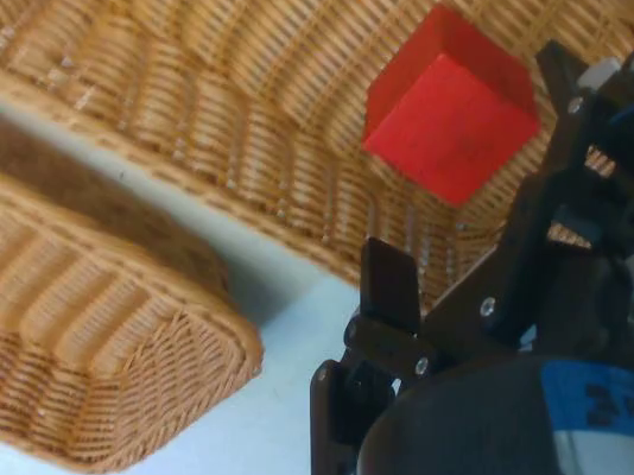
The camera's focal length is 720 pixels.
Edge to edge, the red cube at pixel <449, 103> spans 0.06 metres.
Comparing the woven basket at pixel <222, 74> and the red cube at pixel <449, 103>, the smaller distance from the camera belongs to the red cube.
